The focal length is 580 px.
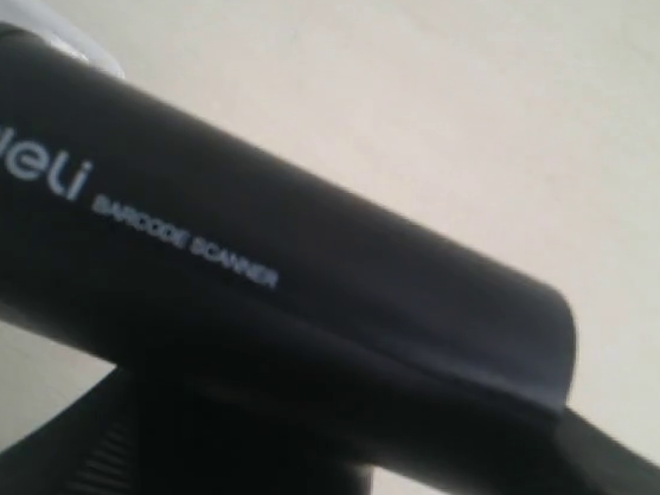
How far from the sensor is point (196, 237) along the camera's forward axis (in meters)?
0.075

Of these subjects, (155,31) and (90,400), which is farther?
(155,31)

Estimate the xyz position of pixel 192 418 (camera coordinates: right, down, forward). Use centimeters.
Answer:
(-2.2, 2.7, 9.4)

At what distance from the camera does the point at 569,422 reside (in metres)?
0.092

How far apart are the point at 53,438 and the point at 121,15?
21.9cm

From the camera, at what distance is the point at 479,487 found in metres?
0.092

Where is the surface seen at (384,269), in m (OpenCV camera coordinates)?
(0.008, 0.003, 0.083)

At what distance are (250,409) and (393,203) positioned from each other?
0.597 ft

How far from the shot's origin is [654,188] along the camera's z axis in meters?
0.291

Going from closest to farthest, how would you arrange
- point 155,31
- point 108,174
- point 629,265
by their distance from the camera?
point 108,174 → point 155,31 → point 629,265

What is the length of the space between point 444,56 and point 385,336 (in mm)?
235

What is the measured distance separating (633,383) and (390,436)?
217 millimetres

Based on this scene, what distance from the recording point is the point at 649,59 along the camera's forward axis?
1.024ft

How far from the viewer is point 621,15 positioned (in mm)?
316

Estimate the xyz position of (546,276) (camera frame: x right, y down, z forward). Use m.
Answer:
(0.097, 0.013, 0.265)

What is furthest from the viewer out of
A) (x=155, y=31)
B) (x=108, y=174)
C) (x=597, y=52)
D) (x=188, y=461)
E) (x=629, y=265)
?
(x=597, y=52)

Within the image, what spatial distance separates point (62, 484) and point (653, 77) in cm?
32.9

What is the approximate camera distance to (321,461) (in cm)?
9.5

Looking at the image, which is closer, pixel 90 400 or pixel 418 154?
pixel 90 400

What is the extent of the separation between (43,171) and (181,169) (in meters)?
0.017

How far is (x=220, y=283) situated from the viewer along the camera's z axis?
0.076 m

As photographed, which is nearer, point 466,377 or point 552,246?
point 466,377

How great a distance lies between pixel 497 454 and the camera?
86 millimetres
